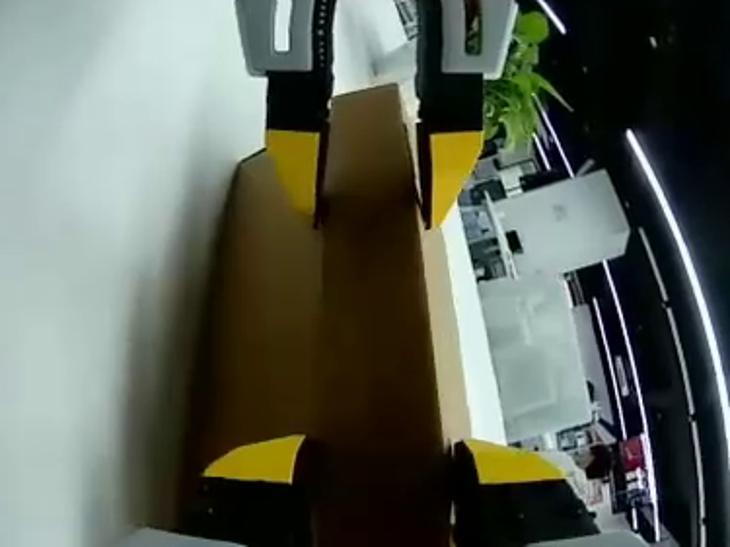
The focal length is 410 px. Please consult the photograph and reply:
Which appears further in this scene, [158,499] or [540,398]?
[540,398]

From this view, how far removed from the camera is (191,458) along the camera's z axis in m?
0.163

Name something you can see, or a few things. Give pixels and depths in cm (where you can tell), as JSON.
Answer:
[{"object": "table", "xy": [6, 213]}, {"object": "green plant", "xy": [516, 96], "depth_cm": 64.4}, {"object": "lid", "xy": [366, 310], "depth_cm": 13.6}]

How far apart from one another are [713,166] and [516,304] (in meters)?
2.788

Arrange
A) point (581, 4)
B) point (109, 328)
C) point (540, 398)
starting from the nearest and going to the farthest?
point (109, 328)
point (540, 398)
point (581, 4)

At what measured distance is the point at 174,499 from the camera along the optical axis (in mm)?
146

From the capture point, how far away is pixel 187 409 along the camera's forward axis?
0.172 meters

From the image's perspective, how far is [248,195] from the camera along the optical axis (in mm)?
234

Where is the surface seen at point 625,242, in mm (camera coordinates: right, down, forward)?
(3381, -375, 4541)

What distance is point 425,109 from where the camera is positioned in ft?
0.485

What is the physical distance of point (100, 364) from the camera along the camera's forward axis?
13.7cm

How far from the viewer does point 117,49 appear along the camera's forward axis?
6.87 inches

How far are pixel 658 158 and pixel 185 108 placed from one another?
4296 mm

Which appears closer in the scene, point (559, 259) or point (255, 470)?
point (255, 470)

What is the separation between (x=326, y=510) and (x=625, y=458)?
3577mm

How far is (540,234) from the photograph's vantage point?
16.639 feet

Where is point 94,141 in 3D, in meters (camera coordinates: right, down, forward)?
(-0.128, -0.061, 0.156)

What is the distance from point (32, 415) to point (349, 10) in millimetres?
825
